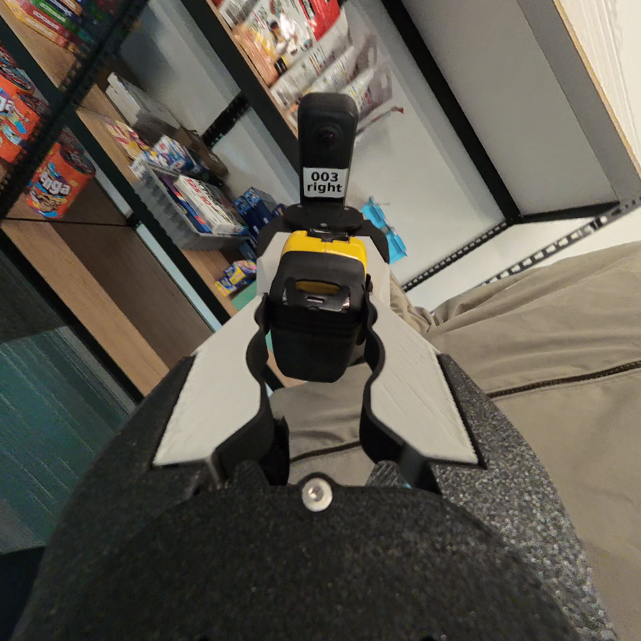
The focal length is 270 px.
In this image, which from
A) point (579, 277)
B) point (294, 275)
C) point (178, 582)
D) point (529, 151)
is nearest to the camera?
point (178, 582)

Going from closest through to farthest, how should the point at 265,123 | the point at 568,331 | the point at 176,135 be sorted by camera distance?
the point at 568,331, the point at 265,123, the point at 176,135

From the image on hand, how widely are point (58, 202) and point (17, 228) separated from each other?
0.193 m

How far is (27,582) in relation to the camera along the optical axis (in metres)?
0.251

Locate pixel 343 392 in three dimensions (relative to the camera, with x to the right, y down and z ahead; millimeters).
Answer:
(26, 84, 314)

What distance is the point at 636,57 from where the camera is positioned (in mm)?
802

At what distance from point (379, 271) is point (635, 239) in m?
1.719

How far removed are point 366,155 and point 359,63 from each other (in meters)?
0.419

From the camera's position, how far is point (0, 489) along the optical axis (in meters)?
0.774

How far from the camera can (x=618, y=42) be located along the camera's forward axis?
28.26 inches

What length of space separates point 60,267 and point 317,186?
4.683 feet

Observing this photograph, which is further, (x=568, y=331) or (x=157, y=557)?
(x=568, y=331)

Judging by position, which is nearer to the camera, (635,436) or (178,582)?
(178,582)

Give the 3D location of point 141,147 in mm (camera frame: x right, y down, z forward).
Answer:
(-685, -664, 1031)

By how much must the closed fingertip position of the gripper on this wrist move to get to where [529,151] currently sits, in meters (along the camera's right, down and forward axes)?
(0.703, -0.556, 0.752)

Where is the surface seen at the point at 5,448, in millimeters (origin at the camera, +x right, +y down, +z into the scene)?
(-959, 390, 818)

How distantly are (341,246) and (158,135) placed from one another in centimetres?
148.1

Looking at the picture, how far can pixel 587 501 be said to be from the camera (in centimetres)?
14.5

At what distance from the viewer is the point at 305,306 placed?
12.9 cm

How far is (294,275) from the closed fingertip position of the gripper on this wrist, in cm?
2.2

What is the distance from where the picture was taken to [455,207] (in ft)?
4.210

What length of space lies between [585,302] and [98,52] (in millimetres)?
1302

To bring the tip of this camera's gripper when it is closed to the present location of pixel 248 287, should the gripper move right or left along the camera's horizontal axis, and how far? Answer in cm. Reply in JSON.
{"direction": "left", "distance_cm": 25.9}

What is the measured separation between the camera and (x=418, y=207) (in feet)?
4.300

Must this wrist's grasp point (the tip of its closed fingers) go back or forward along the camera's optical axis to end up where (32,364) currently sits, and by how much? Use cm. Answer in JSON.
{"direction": "forward", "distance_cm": 81.6}

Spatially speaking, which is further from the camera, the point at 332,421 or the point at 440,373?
the point at 332,421

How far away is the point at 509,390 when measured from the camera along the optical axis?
0.216 meters
